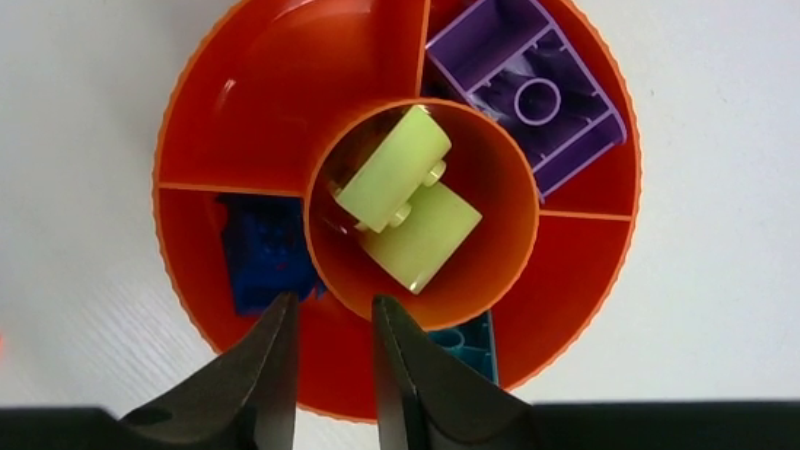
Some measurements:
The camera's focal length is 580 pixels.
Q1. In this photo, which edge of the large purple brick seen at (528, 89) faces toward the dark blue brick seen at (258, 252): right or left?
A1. Left.

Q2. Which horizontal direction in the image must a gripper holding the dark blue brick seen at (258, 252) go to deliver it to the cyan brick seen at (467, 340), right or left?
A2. Right.

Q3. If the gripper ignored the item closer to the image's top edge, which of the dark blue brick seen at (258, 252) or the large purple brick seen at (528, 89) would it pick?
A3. The dark blue brick.

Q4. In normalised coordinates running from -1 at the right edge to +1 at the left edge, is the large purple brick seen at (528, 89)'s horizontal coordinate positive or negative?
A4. Negative.

